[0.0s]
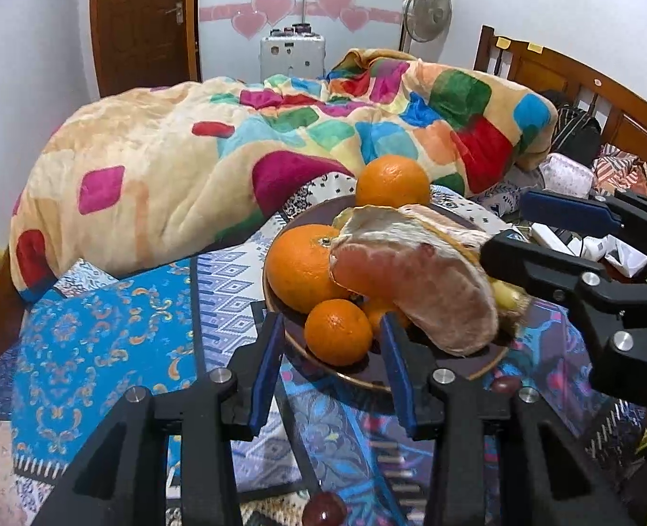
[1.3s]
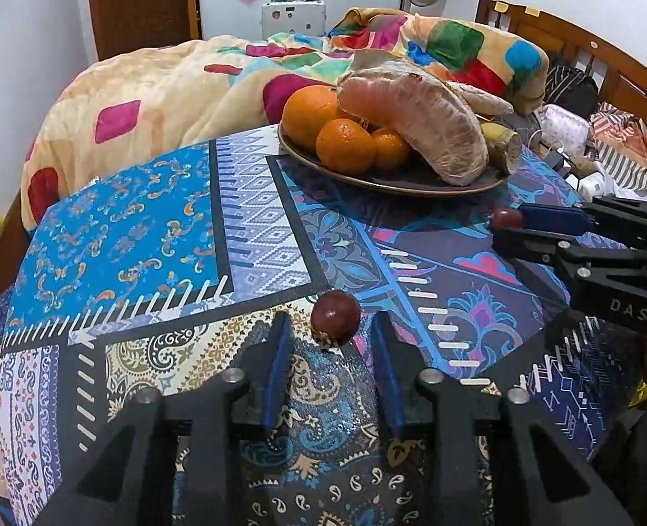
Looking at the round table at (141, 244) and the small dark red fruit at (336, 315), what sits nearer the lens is the small dark red fruit.
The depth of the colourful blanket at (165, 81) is 41.8 centimeters.
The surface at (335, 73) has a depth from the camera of 46.4 centimeters.
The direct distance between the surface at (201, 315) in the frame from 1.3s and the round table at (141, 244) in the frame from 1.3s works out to 7.5 centimeters.
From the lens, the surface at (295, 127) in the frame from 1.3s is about 18.8 centimeters away.
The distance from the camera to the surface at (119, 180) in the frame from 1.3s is 20.7 centimeters.
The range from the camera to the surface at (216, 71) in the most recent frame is 44.2 centimeters.
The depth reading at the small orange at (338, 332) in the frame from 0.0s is 14.6 centimeters.
